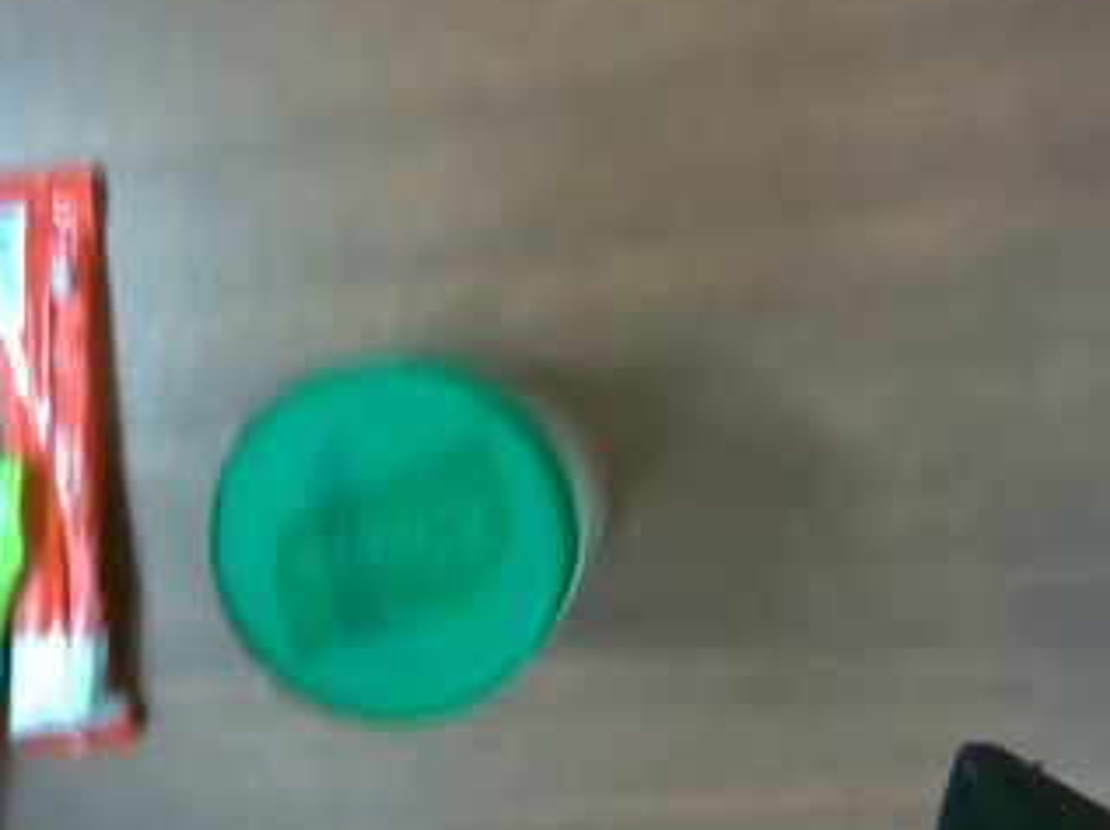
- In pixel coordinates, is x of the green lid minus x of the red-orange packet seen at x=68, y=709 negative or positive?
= positive
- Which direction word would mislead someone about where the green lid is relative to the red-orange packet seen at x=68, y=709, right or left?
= left
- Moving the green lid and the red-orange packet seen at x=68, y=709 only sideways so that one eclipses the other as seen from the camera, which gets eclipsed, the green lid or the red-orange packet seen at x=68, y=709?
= the red-orange packet
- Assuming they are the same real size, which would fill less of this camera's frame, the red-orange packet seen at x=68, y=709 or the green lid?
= the red-orange packet
